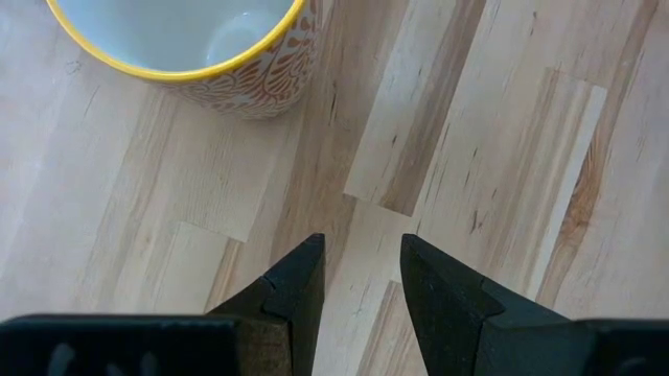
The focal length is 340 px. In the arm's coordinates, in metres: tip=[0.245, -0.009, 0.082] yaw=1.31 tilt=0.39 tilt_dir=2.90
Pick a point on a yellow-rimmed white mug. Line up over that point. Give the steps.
Yellow-rimmed white mug: at (226, 50)
Where the gripper would land: (355, 229)
Error right in the picture ~ -0.077 m
Error up in the picture ~ 0.108 m
Picture right, in the arm's axes = (cos(yaw), sin(yaw)) = (cos(1.31), sin(1.31)) = (0.258, 0.966)
Picture up, in the arm's axes = (-sin(yaw), cos(yaw)) = (-0.966, 0.258)
Move = error right * picture right + error up * picture up = -0.077 * (0.258, 0.966) + 0.108 * (-0.966, 0.258) = (-0.124, -0.047) m
New position = tip + move = (0.245, -0.009) + (-0.124, -0.047) = (0.121, -0.056) m
Length of the move = sqrt((-0.124)**2 + (-0.047)**2) = 0.133 m
Lined up to begin with (within 0.02 m)? 0.133 >= 0.02, so no
